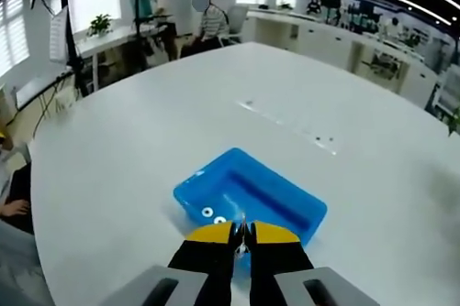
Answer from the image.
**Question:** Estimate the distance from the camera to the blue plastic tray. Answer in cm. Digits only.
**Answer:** 29.9

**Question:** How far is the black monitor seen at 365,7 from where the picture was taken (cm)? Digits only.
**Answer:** 335.5

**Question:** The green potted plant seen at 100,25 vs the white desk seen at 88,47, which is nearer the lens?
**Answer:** white desk

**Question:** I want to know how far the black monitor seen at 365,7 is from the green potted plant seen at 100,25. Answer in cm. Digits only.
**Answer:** 545.8

